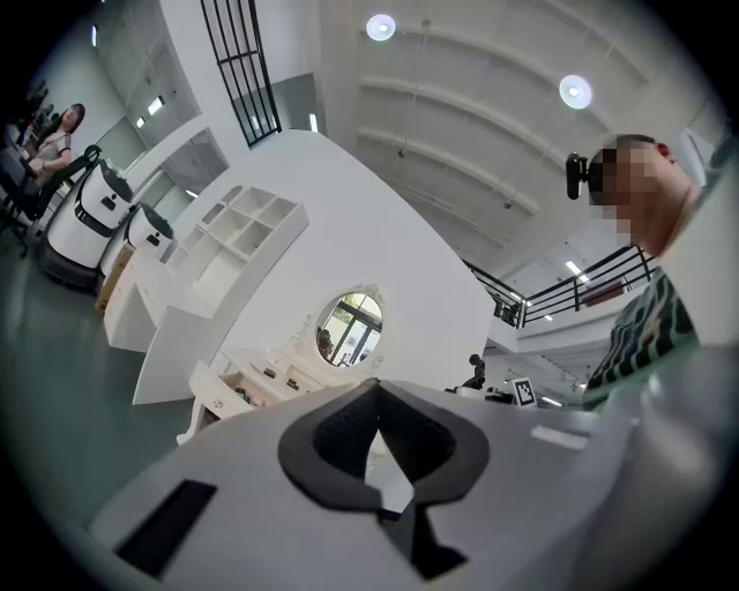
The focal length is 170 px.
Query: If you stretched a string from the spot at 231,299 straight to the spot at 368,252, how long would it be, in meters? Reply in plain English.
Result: About 1.19 m.
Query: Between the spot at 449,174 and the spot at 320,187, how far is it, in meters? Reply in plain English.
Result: Roughly 4.39 m in a straight line.
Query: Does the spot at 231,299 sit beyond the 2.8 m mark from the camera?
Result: No
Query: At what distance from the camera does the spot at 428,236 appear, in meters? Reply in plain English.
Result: The depth is 1.60 m.
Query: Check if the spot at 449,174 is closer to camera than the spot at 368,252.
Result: No
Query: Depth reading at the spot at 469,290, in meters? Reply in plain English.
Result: It's 1.43 m away.
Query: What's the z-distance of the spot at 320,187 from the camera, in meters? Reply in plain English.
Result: About 1.80 m from the camera.
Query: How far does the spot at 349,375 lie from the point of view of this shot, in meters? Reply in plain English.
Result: 1.15 m or so.
